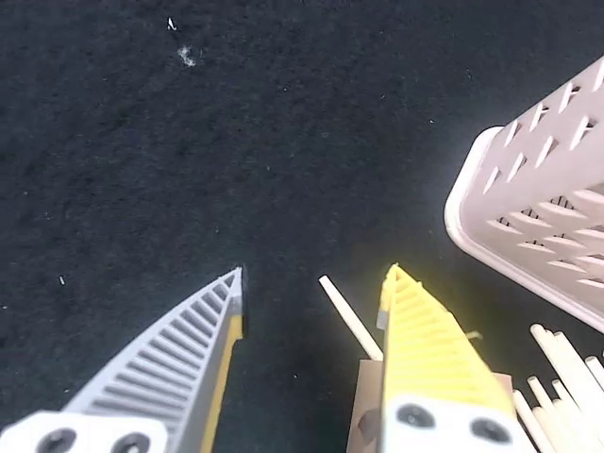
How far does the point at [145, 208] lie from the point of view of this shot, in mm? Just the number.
188
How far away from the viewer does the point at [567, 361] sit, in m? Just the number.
0.201
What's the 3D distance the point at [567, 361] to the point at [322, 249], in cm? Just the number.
12.6
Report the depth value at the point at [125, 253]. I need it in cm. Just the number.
18.2
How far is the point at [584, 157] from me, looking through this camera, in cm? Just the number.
13.5
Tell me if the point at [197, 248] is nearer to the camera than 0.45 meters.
yes
